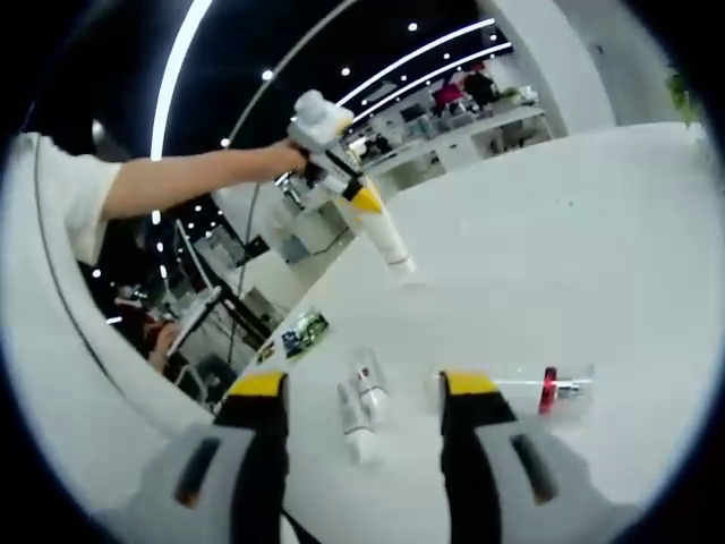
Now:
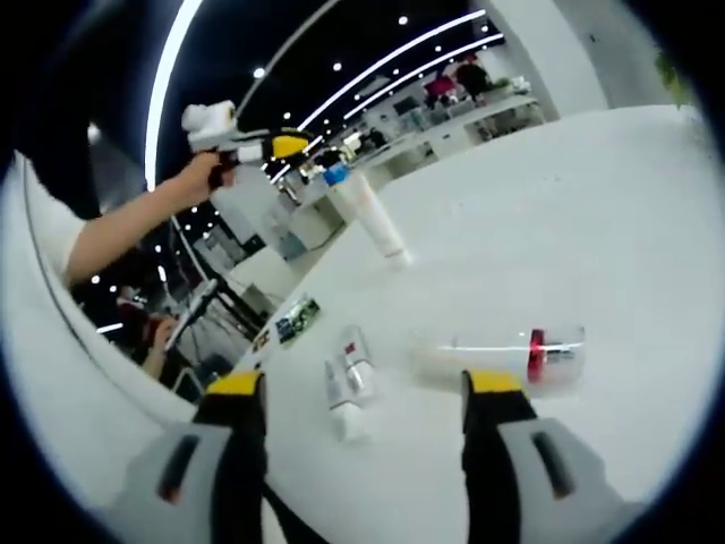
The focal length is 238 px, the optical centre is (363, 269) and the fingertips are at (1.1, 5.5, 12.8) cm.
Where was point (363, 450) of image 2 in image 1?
[376, 474]
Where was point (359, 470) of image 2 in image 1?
[374, 493]
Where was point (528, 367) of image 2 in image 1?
[540, 402]
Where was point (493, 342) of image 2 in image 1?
[505, 375]
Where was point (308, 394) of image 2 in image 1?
[320, 416]
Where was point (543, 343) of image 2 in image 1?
[555, 380]
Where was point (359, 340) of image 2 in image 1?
[372, 365]
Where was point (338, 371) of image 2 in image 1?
[352, 395]
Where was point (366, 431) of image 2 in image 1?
[380, 456]
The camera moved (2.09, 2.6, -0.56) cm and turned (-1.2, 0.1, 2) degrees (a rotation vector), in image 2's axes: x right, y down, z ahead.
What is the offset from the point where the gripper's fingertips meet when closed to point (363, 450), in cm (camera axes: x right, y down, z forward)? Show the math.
Same point in image 1: (376, 474)
Lens distortion: too large to triangulate
Estimated depth ≈ 18.3 cm
Right of the camera ≈ -0.1 cm
Down from the camera ≈ 17.8 cm
From the fingertips = (right, down, depth) - fingertips = (-0.1, 17.8, 18.3) - (1.1, 5.5, 12.8) = (-1.2, 12.3, 5.5) cm
Between the fingers? no
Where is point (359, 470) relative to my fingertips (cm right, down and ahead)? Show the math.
Same point in image 1: (374, 493)
Lens distortion: too large to triangulate
Estimated depth ≈ 16.3 cm
Right of the camera ≈ -0.4 cm
Down from the camera ≈ 19.0 cm
From the fingertips = (right, down, depth) - fingertips = (-0.4, 19.0, 16.3) - (1.1, 5.5, 12.8) = (-1.5, 13.5, 3.5) cm
Between the fingers? no
